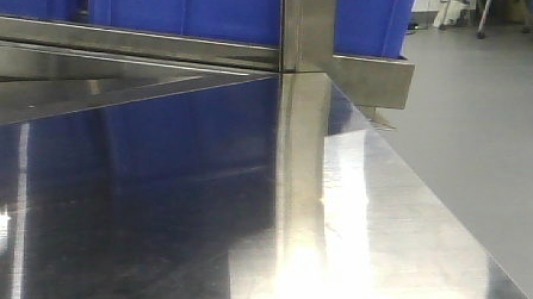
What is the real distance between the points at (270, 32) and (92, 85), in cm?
25.9
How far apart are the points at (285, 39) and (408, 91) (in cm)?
20.6
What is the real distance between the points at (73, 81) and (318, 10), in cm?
32.8
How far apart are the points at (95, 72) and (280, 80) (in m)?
0.25
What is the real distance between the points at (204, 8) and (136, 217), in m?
0.49
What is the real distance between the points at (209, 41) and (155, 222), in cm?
46.5
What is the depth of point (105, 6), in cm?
80.5
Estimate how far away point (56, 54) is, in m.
0.77
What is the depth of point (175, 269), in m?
0.34
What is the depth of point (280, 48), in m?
0.79
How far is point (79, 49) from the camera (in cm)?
78.5
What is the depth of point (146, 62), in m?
0.79
